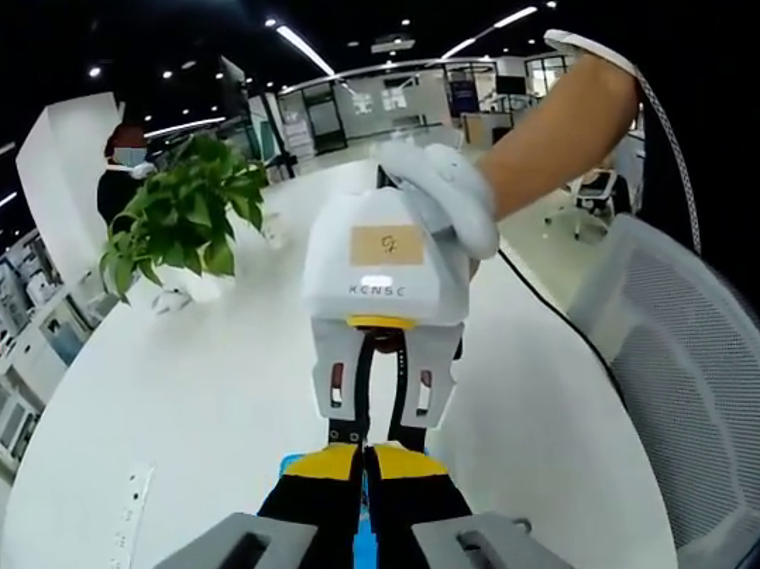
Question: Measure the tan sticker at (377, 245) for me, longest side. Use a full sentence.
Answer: The longest visible dimension of the tan sticker at (377, 245) is 25 millimetres.

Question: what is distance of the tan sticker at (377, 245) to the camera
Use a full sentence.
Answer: From the look of it, the tan sticker at (377, 245) is 102 millimetres from the camera.

